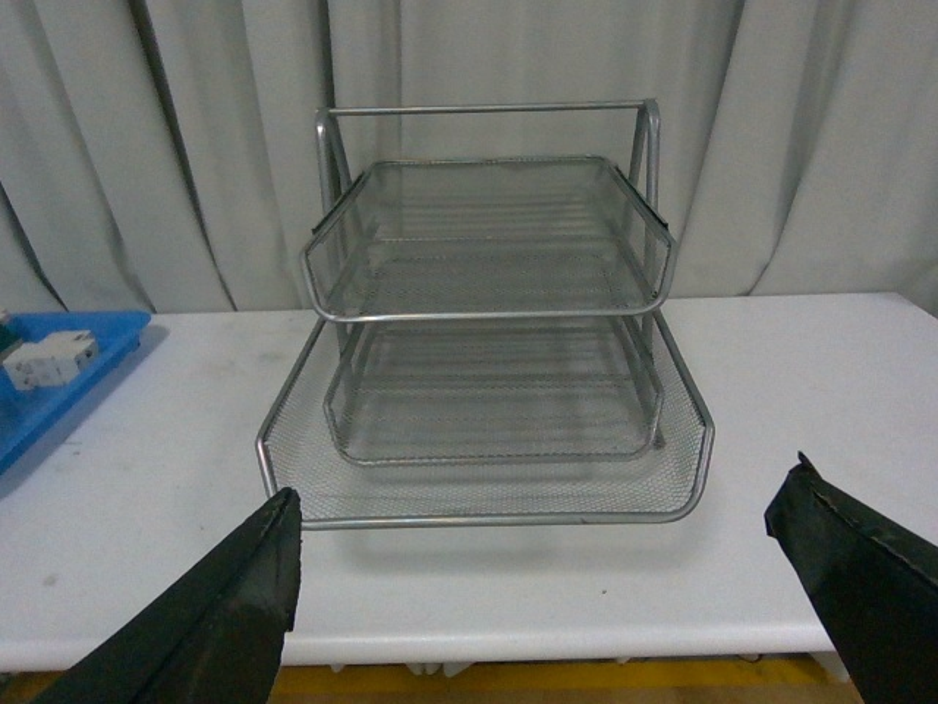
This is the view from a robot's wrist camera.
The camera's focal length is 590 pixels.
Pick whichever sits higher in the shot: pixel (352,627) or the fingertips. the fingertips
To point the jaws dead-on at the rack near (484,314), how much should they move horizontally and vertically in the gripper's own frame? right 0.001 m, down 0.098 m
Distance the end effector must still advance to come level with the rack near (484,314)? 0.273 m
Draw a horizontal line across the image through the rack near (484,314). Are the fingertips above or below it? below
